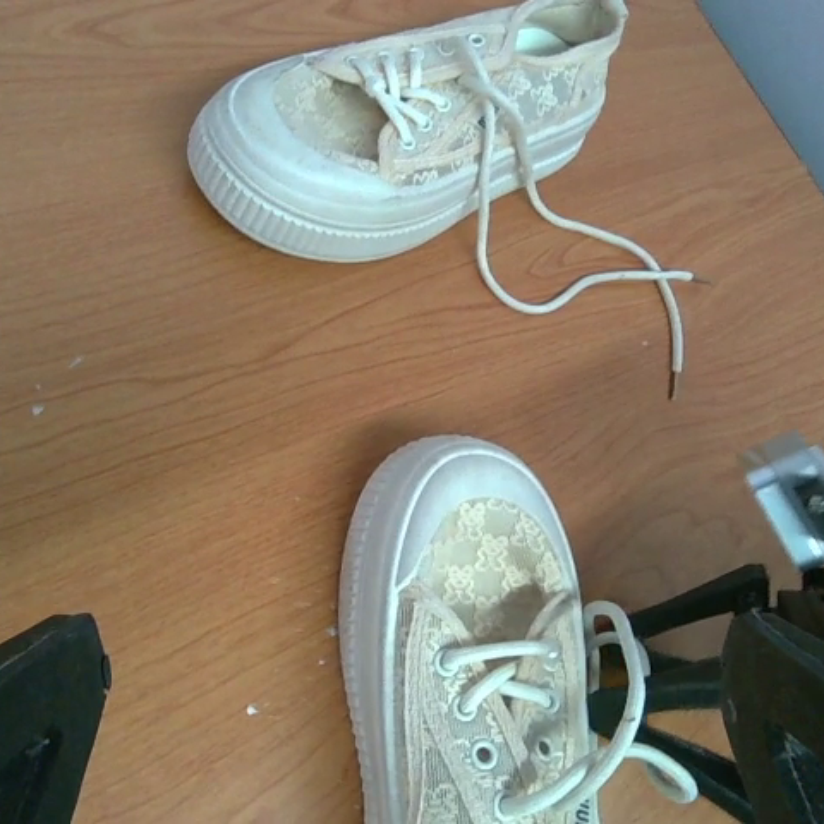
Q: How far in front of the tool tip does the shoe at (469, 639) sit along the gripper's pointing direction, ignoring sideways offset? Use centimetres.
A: 11.0
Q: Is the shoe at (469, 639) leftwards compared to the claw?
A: no
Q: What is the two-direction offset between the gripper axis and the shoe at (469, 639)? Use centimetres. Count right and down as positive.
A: (2.0, 10.0)
